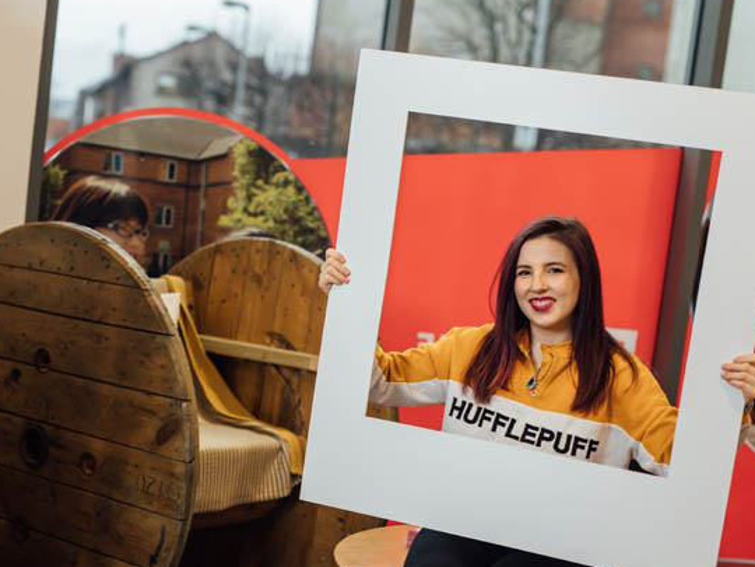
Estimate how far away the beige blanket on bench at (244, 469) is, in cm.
289.3
